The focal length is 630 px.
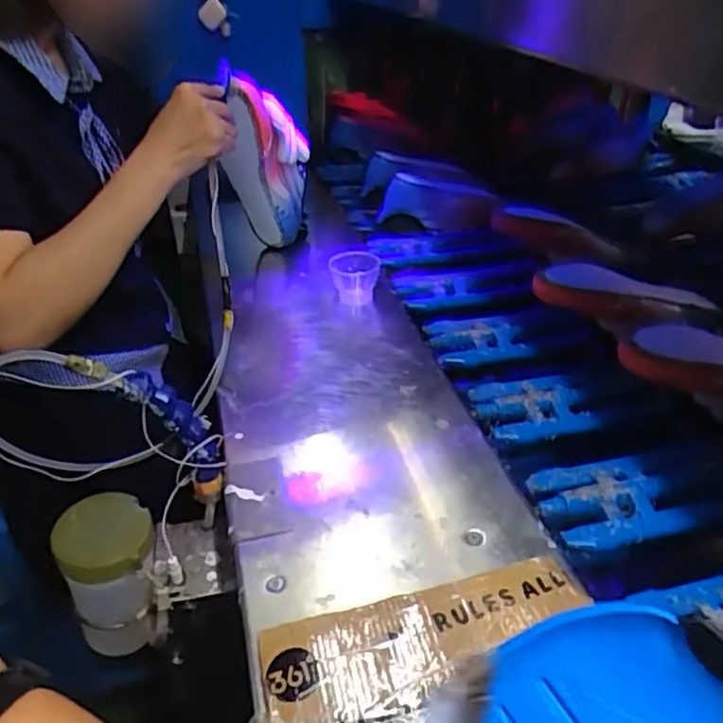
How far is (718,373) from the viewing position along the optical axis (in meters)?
0.57

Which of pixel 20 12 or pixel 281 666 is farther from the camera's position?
pixel 20 12

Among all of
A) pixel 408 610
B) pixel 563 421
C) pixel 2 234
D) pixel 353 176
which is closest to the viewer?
pixel 408 610

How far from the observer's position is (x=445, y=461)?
0.57m

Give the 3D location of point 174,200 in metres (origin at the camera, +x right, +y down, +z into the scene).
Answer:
(-0.365, -0.315, 1.223)

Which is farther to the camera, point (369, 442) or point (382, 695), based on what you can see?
point (369, 442)

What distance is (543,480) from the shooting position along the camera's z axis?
59.1cm

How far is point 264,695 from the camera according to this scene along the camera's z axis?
0.39 metres

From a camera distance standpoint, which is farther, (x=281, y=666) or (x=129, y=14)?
(x=129, y=14)

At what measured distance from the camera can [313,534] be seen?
1.631 ft

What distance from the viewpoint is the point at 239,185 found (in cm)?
86.9

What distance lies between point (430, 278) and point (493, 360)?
0.665 feet

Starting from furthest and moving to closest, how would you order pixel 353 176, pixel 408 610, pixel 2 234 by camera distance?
pixel 353 176, pixel 2 234, pixel 408 610

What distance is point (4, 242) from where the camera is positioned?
1.915 feet

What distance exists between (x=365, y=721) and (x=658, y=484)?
35.7cm

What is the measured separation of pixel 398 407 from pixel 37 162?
1.460 feet

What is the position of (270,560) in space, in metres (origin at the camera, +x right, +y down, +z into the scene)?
(-0.069, 0.151, 0.477)

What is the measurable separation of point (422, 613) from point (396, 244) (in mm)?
692

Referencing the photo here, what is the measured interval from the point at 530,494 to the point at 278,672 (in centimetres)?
28.4

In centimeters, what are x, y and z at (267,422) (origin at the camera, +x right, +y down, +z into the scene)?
(-9.2, 6.0, 61.4)

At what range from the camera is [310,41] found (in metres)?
1.15

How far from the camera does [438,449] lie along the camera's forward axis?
0.58 metres

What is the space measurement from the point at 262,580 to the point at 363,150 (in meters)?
1.07
